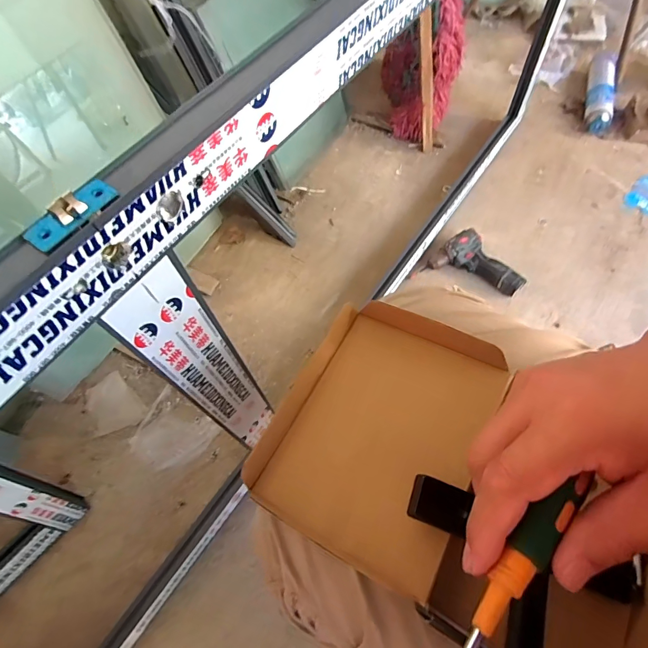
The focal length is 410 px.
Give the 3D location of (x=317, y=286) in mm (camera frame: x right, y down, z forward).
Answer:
(-17, -95, 1024)

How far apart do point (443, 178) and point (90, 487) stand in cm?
118.4

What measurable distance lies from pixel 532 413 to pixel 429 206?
1.046 m

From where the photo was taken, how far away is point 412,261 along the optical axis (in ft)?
3.276

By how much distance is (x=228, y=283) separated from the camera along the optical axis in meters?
1.043

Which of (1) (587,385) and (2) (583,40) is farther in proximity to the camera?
(2) (583,40)

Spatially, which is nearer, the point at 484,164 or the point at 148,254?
the point at 148,254

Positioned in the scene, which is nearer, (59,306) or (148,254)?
(59,306)

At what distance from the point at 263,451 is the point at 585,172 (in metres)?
1.280

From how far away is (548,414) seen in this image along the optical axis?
0.200 m

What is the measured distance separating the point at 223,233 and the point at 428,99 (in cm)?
67.9

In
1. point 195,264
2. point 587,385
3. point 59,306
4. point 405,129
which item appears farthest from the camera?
point 405,129

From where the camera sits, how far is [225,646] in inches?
27.99

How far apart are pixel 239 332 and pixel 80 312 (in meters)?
0.705

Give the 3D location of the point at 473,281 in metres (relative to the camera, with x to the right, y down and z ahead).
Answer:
(0.370, -0.106, 1.000)

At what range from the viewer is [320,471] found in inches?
12.32

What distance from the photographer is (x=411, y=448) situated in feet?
1.055

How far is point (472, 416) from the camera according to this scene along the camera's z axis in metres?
0.327

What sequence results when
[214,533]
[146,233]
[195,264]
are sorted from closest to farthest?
[146,233], [214,533], [195,264]

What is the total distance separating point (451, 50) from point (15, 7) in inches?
37.97

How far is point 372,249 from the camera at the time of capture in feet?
3.564

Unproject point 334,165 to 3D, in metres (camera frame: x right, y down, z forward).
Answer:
(0.033, -0.480, 1.223)

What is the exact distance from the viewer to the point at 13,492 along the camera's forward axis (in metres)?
0.672
